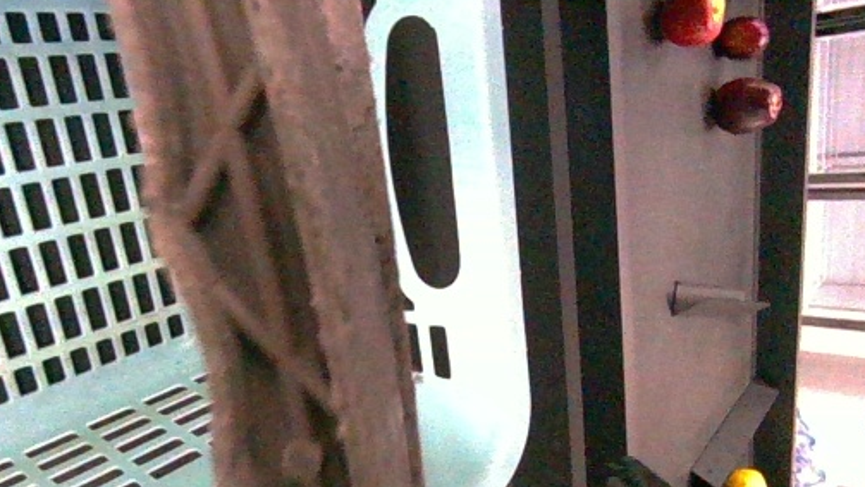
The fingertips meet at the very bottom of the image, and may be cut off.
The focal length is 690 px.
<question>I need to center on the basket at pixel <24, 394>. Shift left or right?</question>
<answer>left</answer>
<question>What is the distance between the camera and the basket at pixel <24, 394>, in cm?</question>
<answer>approx. 31.6 centimetres</answer>
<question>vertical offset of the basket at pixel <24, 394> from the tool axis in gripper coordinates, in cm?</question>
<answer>11.3 centimetres down</answer>
